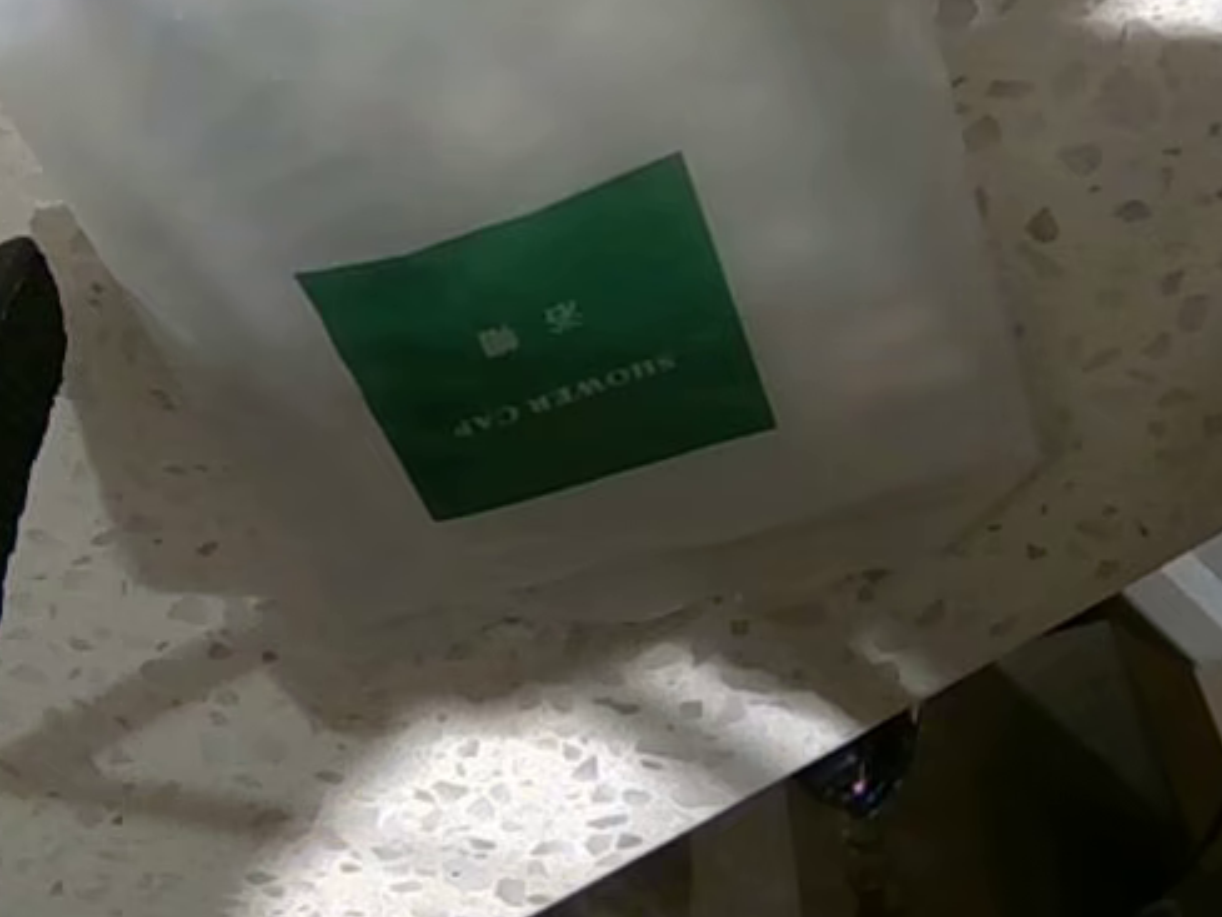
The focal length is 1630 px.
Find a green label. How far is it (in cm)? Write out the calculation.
Pixel: (538, 338)
Endpoints: (368, 406), (727, 290)
Size in pixels = sqrt((727 - 368)**2 + (406 - 290)**2) = 377 px
Actual size ~ 2.9 cm
Depth = focal length * actual size / size in pixels = 1630 * 2.9 / 377 = 12.5 cm
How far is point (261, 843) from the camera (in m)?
0.18
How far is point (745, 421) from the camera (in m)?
0.13
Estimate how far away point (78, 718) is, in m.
0.17
